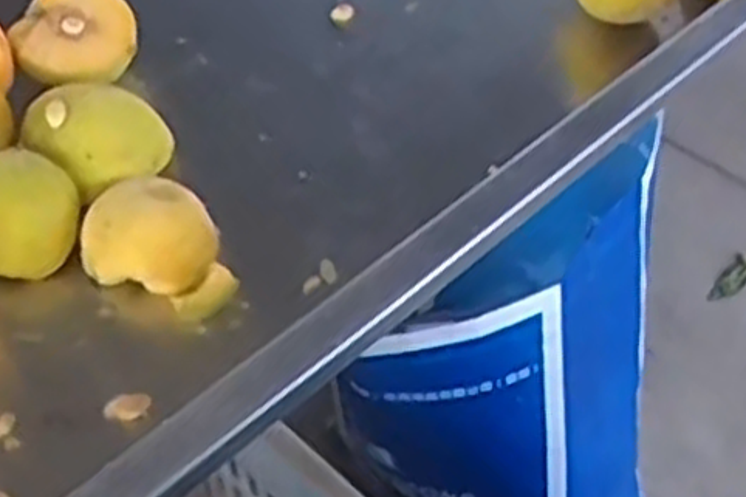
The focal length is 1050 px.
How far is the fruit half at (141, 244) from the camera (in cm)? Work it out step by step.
Edges: (79, 236), (219, 236)
True size ~ 6.5 cm
Size in pixels = 219 - 79 = 140 px
Distance from the camera = focal length * true size / size in pixels = 1050 * 6.5 / 140 = 48.8 cm
